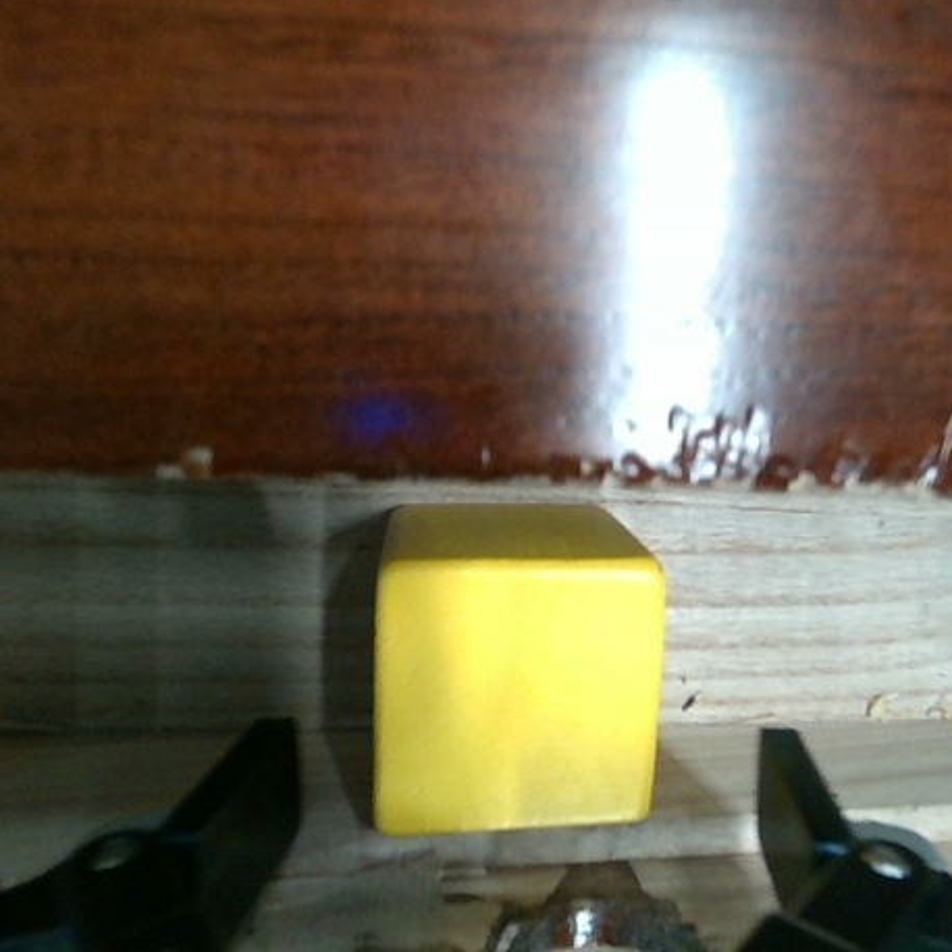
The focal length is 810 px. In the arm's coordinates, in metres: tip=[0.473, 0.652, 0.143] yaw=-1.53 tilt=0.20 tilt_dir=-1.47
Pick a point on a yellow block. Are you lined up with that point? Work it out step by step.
Yellow block: pixel (520, 620)
Going straight down, the gripper lands at: (534, 749)
Error right in the picture ≈ -0.005 m
Error up in the picture ≈ 0.034 m
Picture right, in the arm's axes = (cos(yaw), sin(yaw)) = (cos(-1.53), sin(-1.53)) = (0.041, -0.999)
Picture up, in the arm's axes = (-sin(yaw), cos(yaw)) = (0.999, 0.041)
Move = error right × picture right + error up × picture up = -0.005 × (0.041, -0.999) + 0.034 × (0.999, 0.041) = (0.034, 0.006) m
Goal = tip + move = (0.473, 0.652) + (0.034, 0.006) = (0.507, 0.658) m
Distance to move = √(0.034² + 0.006²) = 0.035 m
Lined up (within 0.02 m)? 0.035 ≥ 0.02, so no
